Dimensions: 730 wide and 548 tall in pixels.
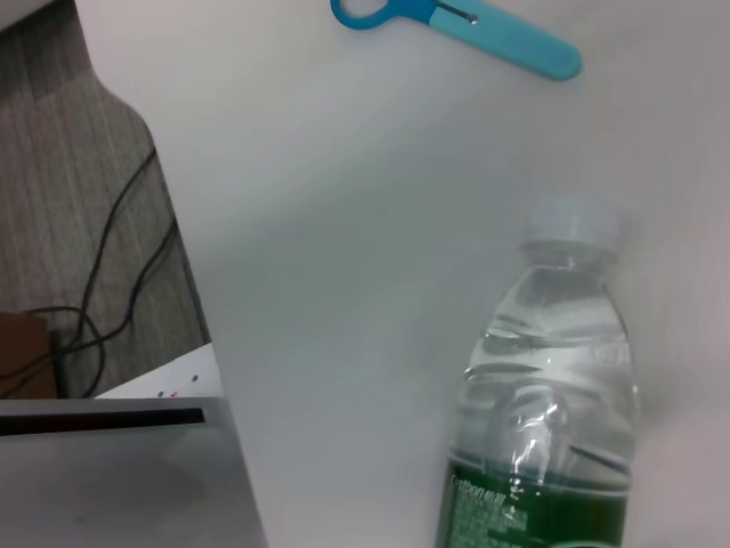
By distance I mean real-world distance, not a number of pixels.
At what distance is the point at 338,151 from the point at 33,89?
1.47 m

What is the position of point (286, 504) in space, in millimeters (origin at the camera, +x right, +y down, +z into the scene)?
(-37, 99, 302)

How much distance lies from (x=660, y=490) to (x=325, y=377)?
13.9 centimetres

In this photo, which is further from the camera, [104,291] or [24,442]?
[104,291]

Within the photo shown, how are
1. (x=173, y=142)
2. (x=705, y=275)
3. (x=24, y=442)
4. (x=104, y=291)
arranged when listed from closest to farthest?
(x=705, y=275)
(x=173, y=142)
(x=24, y=442)
(x=104, y=291)

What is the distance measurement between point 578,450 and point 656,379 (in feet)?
0.19

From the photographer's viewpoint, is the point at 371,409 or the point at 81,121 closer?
the point at 371,409

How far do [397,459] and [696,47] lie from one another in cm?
20.1

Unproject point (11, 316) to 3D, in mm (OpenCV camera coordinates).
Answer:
(-697, 80, 1348)

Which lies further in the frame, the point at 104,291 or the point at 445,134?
the point at 104,291

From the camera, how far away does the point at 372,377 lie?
297mm

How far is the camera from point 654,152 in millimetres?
268

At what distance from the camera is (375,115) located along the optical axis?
1.039 feet

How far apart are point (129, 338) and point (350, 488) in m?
1.14

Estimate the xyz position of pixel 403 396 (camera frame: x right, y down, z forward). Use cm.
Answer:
(1.3, 5.1, 29.0)

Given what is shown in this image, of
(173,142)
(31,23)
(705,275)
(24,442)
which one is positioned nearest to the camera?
(705,275)

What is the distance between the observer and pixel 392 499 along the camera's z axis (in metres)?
0.28

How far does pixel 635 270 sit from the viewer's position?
0.866 ft

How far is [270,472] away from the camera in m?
0.31

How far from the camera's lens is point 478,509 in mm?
217

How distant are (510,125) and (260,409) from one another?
16.7 centimetres

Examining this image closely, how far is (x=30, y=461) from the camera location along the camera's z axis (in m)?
0.50

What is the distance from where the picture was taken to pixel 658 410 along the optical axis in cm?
25.4
